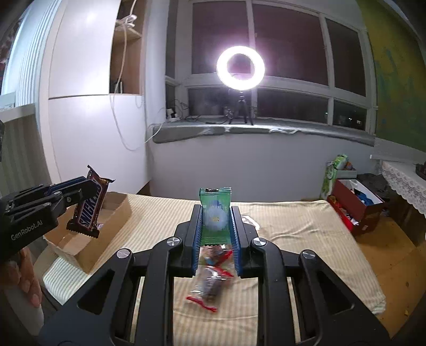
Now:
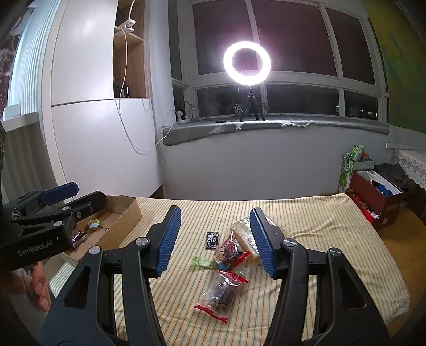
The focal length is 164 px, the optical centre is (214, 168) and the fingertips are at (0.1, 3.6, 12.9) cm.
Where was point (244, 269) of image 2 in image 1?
[230, 265]
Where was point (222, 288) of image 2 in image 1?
[210, 281]
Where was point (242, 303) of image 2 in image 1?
[228, 294]
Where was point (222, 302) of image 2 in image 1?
[211, 293]
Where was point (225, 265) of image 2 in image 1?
[213, 261]
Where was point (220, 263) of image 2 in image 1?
[208, 259]
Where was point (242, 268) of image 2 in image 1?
[228, 264]
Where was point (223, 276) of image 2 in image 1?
[211, 271]
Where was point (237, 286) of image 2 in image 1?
[224, 280]
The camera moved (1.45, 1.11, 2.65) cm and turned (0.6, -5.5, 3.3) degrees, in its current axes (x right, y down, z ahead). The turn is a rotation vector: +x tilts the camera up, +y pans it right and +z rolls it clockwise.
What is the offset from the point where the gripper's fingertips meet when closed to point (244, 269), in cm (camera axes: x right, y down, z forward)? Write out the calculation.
Same point in image 1: (230, 265)
Lens distortion: too large to triangulate
Depth ≈ 23.1 cm
Right of the camera ≈ 5.0 cm
Down from the camera ≈ 16.7 cm
Offset = (right, down, depth) − fingertips = (5.0, 16.7, 23.1) − (0.1, 3.6, 12.9) = (4.9, 13.1, 10.2) cm
Between the fingers? no
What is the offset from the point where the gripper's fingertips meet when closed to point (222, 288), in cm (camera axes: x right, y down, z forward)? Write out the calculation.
Same point in image 1: (210, 281)
Lens distortion: large, but it has little effect on this depth
Without the rotation = (210, 281) rotated by (-0.6, 5.5, -3.3) degrees = (232, 284)
Shift in x = 232 − 222 = 10 px
Pixels from centre = 232 − 214 = 18 px
Depth = (focal length × move right − pixels from centre × move ahead) / shift = (164 × 1.45 − 18 × 2.65) / 10 = (237.8 − 47.7) / 10 = 190.1 / 10 = 19.0 cm
Right of the camera ≈ 1.2 cm
Down from the camera ≈ 17.3 cm
Offset = (right, down, depth) − fingertips = (1.2, 17.3, 19.0) − (0.1, 3.6, 12.9) = (1.1, 13.7, 6.1) cm
Between the fingers? no
